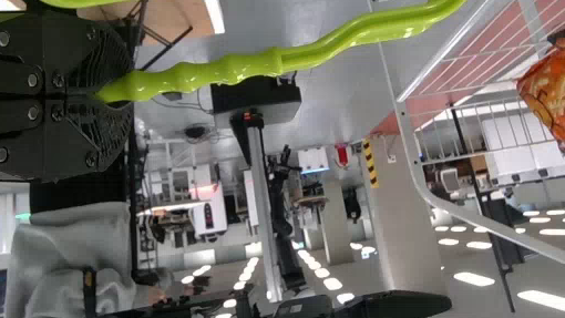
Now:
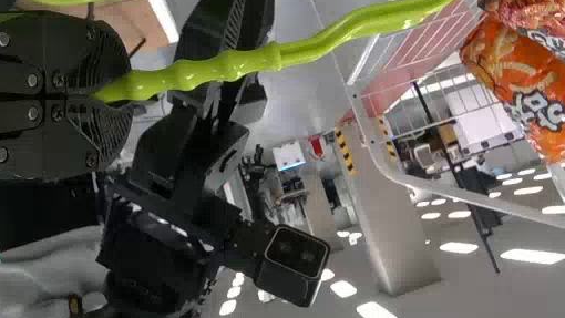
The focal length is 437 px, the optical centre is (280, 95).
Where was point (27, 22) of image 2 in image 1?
on the gripper
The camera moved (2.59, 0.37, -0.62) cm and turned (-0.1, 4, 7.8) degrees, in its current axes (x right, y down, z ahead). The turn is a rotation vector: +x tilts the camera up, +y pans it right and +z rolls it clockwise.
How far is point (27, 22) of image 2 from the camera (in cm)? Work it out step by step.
In image 1: it moves with the camera, so can't triangulate
Estimated depth ≈ 13.3 cm
